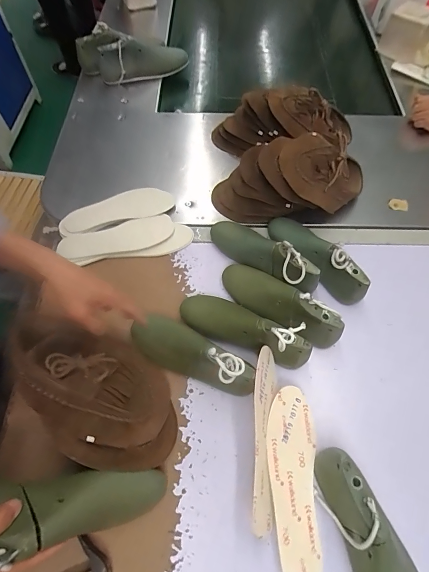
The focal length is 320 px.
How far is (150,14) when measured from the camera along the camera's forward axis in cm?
112.4

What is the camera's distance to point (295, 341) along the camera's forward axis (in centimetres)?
52.8

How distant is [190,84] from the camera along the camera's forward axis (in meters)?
1.063

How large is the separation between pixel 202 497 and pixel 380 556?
0.793 ft

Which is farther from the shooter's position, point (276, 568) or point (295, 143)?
point (295, 143)

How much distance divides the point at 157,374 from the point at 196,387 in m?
0.073

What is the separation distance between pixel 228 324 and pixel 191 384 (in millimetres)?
124

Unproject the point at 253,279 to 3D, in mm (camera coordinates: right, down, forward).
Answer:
(75, -12, 627)

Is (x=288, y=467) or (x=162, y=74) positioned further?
(x=162, y=74)

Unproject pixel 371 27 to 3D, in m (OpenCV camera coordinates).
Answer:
(0.545, -0.895, 1.123)

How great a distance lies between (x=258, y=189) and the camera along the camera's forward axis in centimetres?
66.6

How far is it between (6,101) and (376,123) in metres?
1.755

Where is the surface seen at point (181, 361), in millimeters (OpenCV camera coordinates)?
(-56, 129, 551)

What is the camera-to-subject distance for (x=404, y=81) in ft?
3.285

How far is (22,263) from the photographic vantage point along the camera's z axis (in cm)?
40.9

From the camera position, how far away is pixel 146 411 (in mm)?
502

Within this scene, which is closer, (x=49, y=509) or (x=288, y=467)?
(x=49, y=509)

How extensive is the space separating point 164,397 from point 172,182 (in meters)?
0.511

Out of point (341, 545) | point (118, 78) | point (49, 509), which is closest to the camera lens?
point (49, 509)

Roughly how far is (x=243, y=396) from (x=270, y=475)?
0.121 m

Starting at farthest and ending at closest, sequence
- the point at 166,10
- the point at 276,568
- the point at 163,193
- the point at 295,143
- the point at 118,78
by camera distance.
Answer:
the point at 166,10 > the point at 118,78 > the point at 163,193 > the point at 295,143 > the point at 276,568

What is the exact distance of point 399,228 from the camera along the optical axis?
73.5cm

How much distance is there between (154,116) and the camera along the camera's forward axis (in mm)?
915
